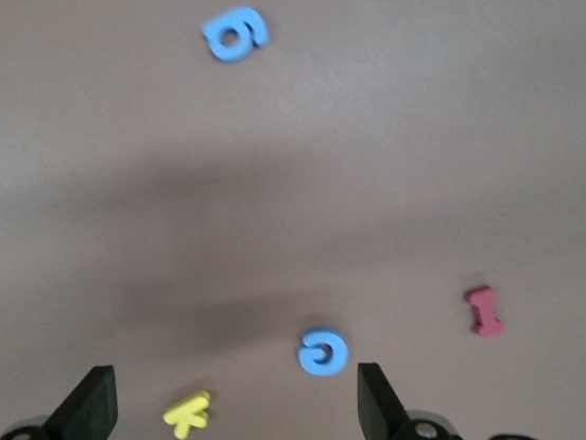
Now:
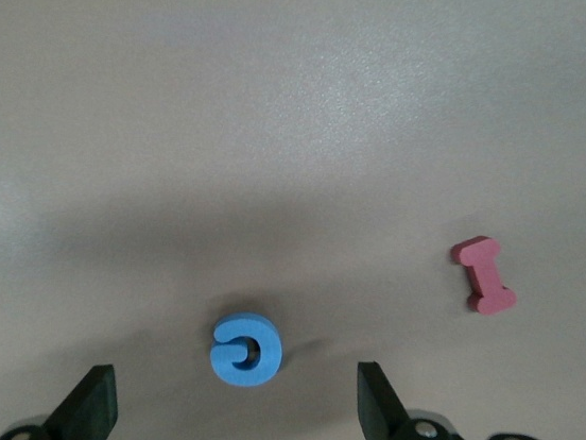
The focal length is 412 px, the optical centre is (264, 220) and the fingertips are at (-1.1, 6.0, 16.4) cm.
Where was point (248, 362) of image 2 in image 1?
[325, 361]
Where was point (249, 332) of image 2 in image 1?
[326, 339]
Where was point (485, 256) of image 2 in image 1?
[487, 299]
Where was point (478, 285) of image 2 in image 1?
[480, 318]
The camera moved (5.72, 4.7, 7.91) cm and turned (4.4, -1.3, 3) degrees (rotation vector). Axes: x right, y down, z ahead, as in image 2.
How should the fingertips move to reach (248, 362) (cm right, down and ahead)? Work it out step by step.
In image 1: (325, 361)
Lens distortion: small
Without the rotation = (325, 361) rotated by (-4.4, 1.3, -3) degrees = (345, 394)
Parallax in x = 345 - 248 = 97 px
Pixels from centre = 345 - 264 = 81 px
Depth = (focal length · move right - pixels from centre · move ahead) / parallax = (412 · 5.72 - 81 · 7.91) / 97 = (2356.64 - 640.71) / 97 = 1715.93 / 97 = 17.7 cm
Right of the camera = (x - centre x) · depth / focal length = (248 - 264) · 17.7 / 412 = -0.7 cm
Down from the camera = (y - centre y) · depth / focal length = (362 - 220) · 17.7 / 412 = 6.1 cm
From the fingertips = (right, down, depth) - fingertips = (-0.7, 6.1, 17.7) - (-1.1, 6.0, 16.4) = (0.4, 0.1, 1.3) cm
If I closed now, would that point be between the fingertips? maybe
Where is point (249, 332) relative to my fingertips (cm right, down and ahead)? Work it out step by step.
In image 1: (326, 339)
Lens distortion: small
Without the rotation = (326, 339) rotated by (-4.4, 1.3, -3) degrees = (344, 371)
Parallax in x = 344 - 249 = 95 px
Pixels from centre = 344 - 264 = 80 px
Depth = (focal length · move right - pixels from centre · move ahead) / parallax = (412 · 5.72 - 80 · 7.91) / 95 = (2356.64 - 632.8) / 95 = 1723.84 / 95 = 18.1 cm
Right of the camera = (x - centre x) · depth / focal length = (249 - 264) · 18.1 / 412 = -0.7 cm
Down from the camera = (y - centre y) · depth / focal length = (332 - 220) · 18.1 / 412 = 4.9 cm
From the fingertips = (right, down, depth) - fingertips = (-0.7, 4.9, 18.1) - (-1.1, 6.0, 16.4) = (0.4, -1.1, 1.7) cm
If I closed now, would that point be between the fingertips? no
